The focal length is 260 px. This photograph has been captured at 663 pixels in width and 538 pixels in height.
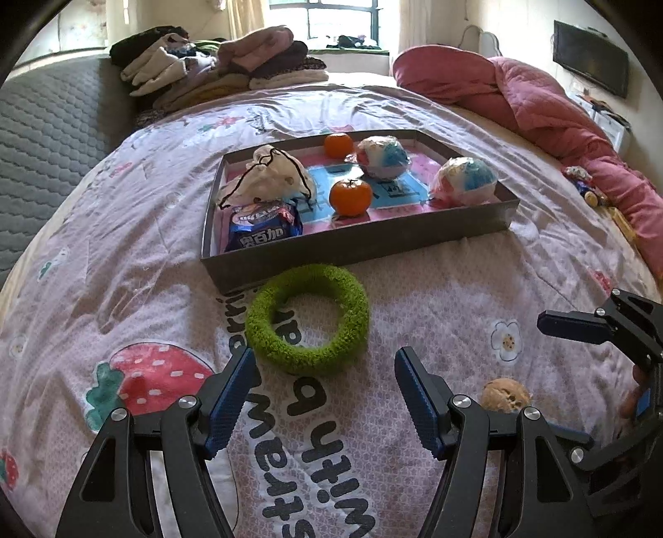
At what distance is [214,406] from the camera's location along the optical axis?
0.237 ft

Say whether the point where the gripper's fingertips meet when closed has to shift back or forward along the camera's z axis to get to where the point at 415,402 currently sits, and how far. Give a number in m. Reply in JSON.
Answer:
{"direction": "back", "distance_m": 0.044}

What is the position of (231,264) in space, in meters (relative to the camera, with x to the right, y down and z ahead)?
(-0.066, -0.014, 0.168)

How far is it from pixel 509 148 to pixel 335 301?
0.543 meters

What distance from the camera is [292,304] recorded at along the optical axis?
0.559 ft

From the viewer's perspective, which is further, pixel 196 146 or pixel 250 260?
pixel 196 146

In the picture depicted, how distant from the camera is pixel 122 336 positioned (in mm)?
153

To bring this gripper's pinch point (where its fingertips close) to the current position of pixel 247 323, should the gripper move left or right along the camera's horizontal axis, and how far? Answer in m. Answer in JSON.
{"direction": "left", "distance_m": 0.046}

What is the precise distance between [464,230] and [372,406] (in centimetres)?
17.0

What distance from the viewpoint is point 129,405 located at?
4.55 inches

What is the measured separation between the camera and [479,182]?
18.5 cm

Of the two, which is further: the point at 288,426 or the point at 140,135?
the point at 140,135

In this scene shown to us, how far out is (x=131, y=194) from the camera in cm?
30.6

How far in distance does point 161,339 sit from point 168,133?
2.083 feet

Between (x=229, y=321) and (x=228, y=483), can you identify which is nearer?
(x=228, y=483)

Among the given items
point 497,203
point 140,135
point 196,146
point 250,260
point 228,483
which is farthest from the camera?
point 140,135

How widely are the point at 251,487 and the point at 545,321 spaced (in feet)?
0.651

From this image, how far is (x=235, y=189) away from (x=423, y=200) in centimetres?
18.7

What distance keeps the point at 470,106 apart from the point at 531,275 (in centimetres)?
79.4

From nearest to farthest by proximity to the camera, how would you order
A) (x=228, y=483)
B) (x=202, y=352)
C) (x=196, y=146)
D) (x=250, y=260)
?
(x=228, y=483), (x=202, y=352), (x=250, y=260), (x=196, y=146)

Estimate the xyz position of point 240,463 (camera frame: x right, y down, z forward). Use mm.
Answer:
(-46, 95, 105)

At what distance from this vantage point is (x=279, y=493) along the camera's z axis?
0.317 feet

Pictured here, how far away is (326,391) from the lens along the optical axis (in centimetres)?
13.4

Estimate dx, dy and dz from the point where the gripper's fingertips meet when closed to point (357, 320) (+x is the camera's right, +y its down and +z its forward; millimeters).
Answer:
(16, -15, 6)

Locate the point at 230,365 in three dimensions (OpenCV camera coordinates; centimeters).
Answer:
(-4.0, 3.4, 9.7)

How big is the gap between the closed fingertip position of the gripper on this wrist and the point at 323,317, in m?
0.035

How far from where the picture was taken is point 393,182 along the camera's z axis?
0.890 feet
